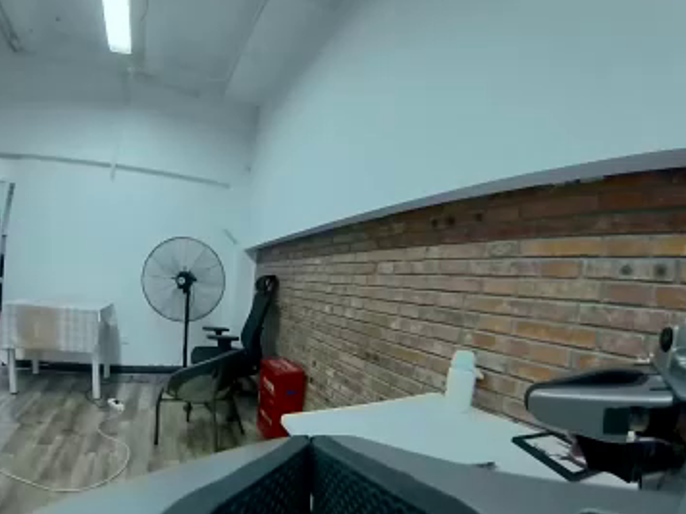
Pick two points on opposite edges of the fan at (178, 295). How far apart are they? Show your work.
Physical size ≈ 70.2 cm
Edge pixels: (142, 276), (208, 311)
Apparent size = √((208 − 142)² + (311 − 276)²) = 75 px
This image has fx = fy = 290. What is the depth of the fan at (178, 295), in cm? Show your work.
Depth = focal length × physical size ÷ apparent size = 290 × 70.2 ÷ 75 = 271.4 cm
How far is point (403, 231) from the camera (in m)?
1.18
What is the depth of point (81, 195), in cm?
233.9
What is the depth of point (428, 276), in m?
1.05
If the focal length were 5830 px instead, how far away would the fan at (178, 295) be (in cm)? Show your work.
Depth = focal length × physical size ÷ apparent size = 5830 × 70.2 ÷ 75 = 5456.9 cm
